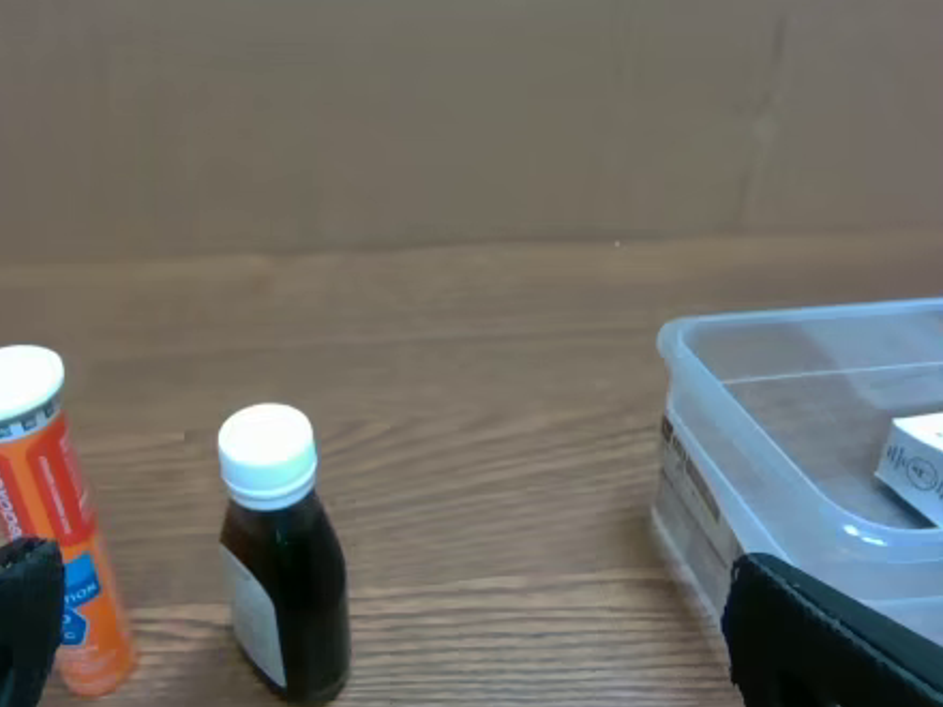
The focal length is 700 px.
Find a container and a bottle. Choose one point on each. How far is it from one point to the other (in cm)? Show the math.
Container: at (798, 382), depth ≈ 31.7 cm
Bottle: at (277, 543), depth ≈ 21.9 cm
Difference across the image ≈ 22.6 cm
Depth difference = 31.7 − 21.9 = 9.8 cm
Total distance = √(difference across the image² + depth difference²) = √(22.6² + 9.8²) = 24.6 cm
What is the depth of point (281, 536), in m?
0.22
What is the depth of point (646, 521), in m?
0.33
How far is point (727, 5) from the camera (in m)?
0.55
